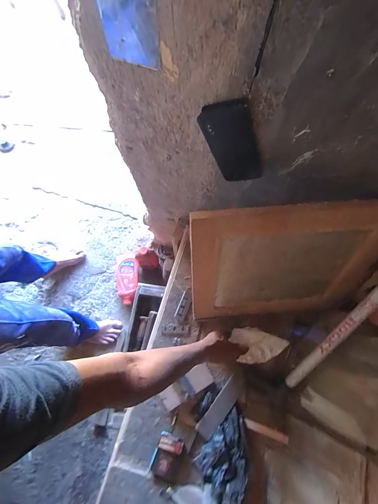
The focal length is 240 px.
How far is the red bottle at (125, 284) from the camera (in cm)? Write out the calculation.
Opposite edges: (127, 257), (126, 305)
Physical span across the view ≈ 24.5 cm
Span in the image = √((127 − 126)² + (305 − 257)²) = 48 px
Depth = focal length × physical span / span in the image = 240 × 24.5 / 48 = 122.5 cm
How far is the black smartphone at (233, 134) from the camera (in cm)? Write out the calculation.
Opposite edges: (221, 101), (238, 181)
Physical span across the view ≈ 15.4 cm
Span in the image = √((238 − 221)² + (181 − 101)²) = 82 px
Depth = focal length × physical span / span in the image = 240 × 15.4 / 82 = 45.1 cm
